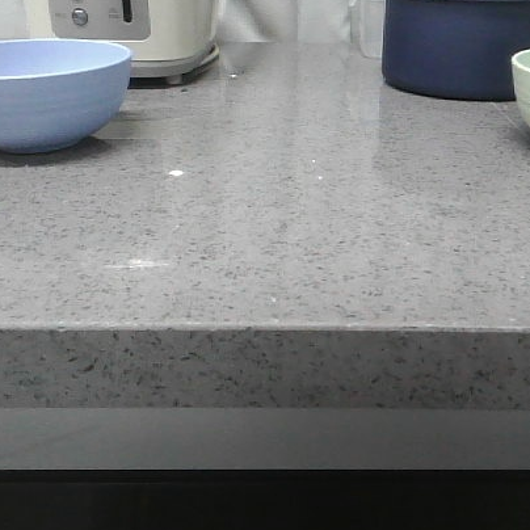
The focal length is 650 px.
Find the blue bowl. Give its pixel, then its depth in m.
(17, 96), 0.371 m
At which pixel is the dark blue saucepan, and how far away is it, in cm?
(441, 46), 53.3 cm
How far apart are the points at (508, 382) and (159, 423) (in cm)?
15.0
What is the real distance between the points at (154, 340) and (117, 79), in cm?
22.4
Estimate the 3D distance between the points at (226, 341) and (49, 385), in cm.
7.4
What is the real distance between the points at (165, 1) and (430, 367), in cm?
42.9
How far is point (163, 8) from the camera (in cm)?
55.8
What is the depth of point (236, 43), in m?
0.889
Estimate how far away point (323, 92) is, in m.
0.851
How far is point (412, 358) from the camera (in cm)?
24.9
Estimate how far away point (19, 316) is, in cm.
24.7
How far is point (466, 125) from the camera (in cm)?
55.0
